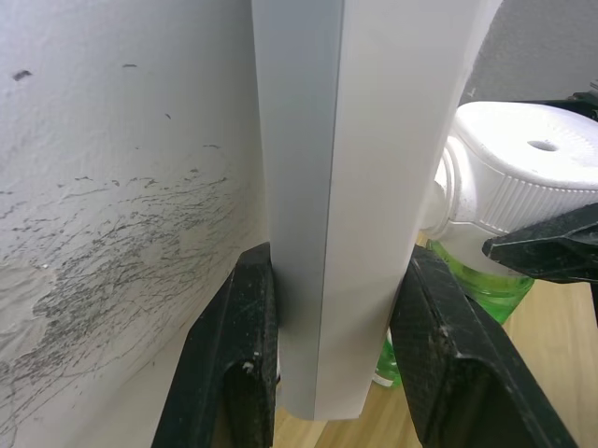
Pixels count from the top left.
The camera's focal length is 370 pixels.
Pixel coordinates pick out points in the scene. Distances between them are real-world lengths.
Checking: how far is the point at (50, 194) from the point at (555, 179)?
5.2 inches
Is the point at (355, 242) more remote from the camera than the point at (319, 391)? Write 1 for yes and 0 for no.
0
Compare the depth of the point at (139, 229) and the point at (50, 194); which is closer to the camera?
the point at (50, 194)
what is distance of the point at (445, 322) to the camera
2.4 inches
depth from camera for the point at (555, 179)
3.8 inches
